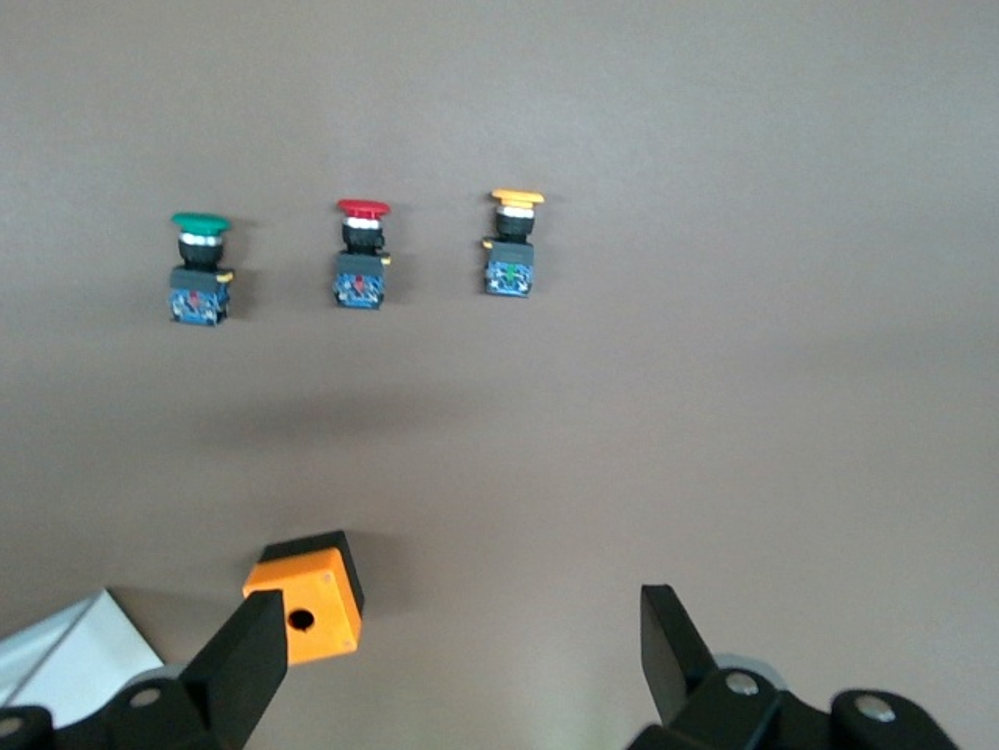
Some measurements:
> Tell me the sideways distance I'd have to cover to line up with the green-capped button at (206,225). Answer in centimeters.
Left 19.5cm.
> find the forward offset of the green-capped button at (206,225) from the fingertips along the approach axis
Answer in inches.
About 11.0in.
